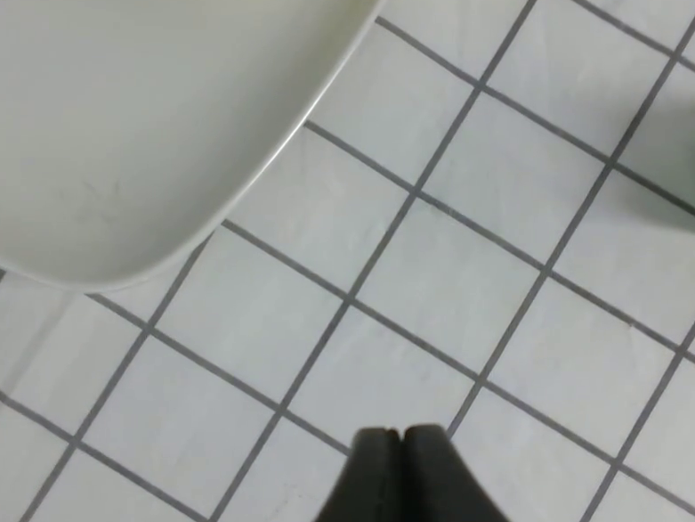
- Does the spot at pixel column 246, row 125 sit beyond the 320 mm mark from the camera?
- No
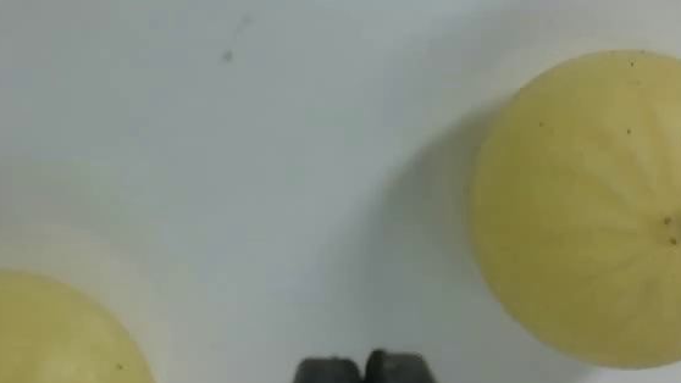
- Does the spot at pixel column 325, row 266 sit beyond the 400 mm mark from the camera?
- No
